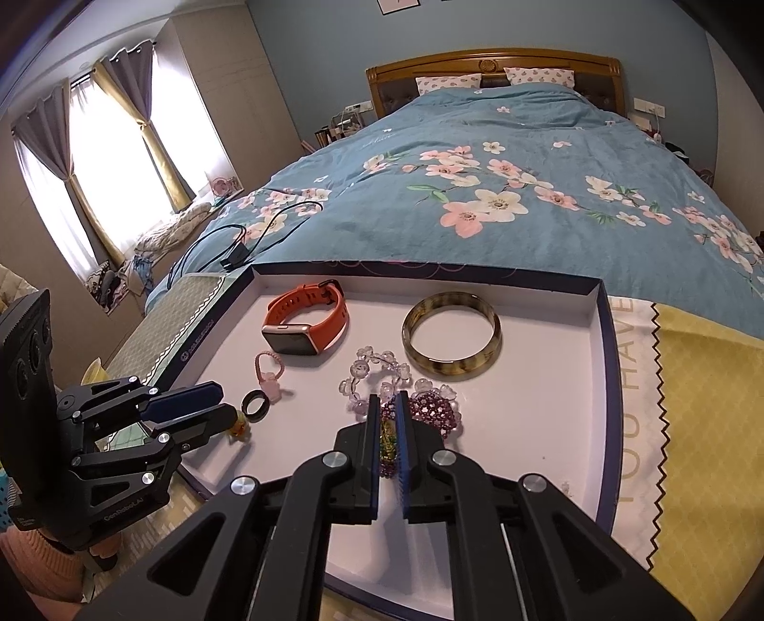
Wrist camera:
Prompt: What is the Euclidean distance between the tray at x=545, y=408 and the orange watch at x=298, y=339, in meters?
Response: 0.156 meters

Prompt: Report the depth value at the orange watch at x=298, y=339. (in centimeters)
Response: 19.1 centimeters

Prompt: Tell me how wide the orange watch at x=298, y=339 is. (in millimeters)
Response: 63 millimeters

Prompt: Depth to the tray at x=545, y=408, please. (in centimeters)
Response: 13.3 centimeters

